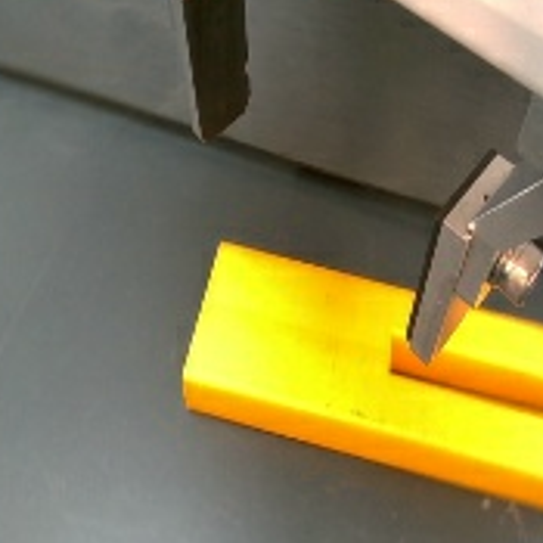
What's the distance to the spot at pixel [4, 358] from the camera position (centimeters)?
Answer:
The camera is 20.0 cm from the spot at pixel [4, 358].
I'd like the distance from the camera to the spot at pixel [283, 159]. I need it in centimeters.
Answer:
26.2 cm.
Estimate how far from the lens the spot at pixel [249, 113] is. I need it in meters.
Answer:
Depth: 0.254 m.
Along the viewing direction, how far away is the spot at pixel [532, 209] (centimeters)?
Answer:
Looks like 9.5 cm.
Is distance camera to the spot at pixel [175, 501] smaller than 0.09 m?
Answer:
No.
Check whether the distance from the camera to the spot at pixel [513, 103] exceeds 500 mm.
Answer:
No.
